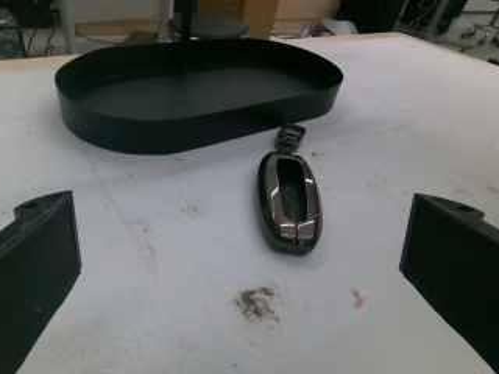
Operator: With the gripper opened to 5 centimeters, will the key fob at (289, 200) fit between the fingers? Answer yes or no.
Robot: Yes
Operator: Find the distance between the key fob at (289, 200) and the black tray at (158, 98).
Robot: ~18.2 centimeters
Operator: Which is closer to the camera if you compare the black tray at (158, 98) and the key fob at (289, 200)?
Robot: The closer one is the key fob.
